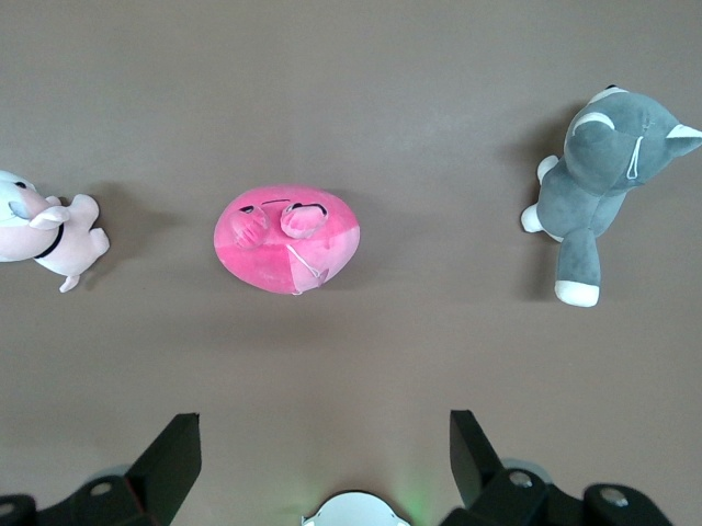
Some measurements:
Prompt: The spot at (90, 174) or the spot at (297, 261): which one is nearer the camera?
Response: The spot at (297, 261).

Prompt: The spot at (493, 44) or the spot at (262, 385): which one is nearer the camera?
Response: The spot at (493, 44).

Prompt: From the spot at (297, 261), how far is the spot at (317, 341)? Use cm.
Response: 21.2 cm.

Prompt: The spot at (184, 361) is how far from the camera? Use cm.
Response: 69.2 cm.

